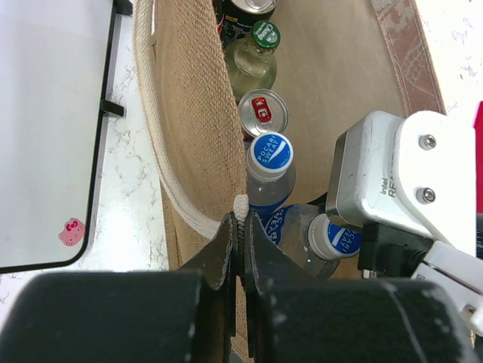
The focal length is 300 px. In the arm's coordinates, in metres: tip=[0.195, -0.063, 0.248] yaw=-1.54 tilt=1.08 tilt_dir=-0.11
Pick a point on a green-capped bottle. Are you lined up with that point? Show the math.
Green-capped bottle: pixel (264, 33)
Where the gripper would land if lowered straight down: (195, 231)
Offset right in the picture ≈ 0.037 m
Offset up in the picture ≈ 0.162 m
Picture right, in the arm's axes = (cos(yaw), sin(yaw)) = (cos(-1.54), sin(-1.54)) = (0.031, -1.000)
Picture up, in the arm's axes = (-sin(yaw), cos(yaw)) = (1.000, 0.031)
Move = offset right × picture right + offset up × picture up = 0.037 × (0.031, -1.000) + 0.162 × (1.000, 0.031) = (0.163, -0.032) m
New position = tip + move = (0.195, -0.063) + (0.163, -0.032) = (0.358, -0.095) m
Distance to move = √(0.163² + (-0.032)²) = 0.166 m
Lined up (within 0.02 m)? 0.166 ≥ 0.02, so no
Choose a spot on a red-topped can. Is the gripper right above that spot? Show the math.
Red-topped can: pixel (262, 111)
Where the gripper would land if lowered straight down: (195, 231)
Offset right in the picture ≈ 0.046 m
Offset up in the picture ≈ 0.109 m
Picture right, in the arm's axes = (cos(yaw), sin(yaw)) = (cos(-1.54), sin(-1.54)) = (0.031, -1.000)
Picture up, in the arm's axes = (-sin(yaw), cos(yaw)) = (1.000, 0.031)
Move = offset right × picture right + offset up × picture up = 0.046 × (0.031, -1.000) + 0.109 × (1.000, 0.031) = (0.110, -0.043) m
New position = tip + move = (0.195, -0.063) + (0.110, -0.043) = (0.305, -0.106) m
Distance to move = √(0.110² + (-0.043)²) = 0.118 m
Lined up (within 0.02 m)? 0.118 ≥ 0.02, so no
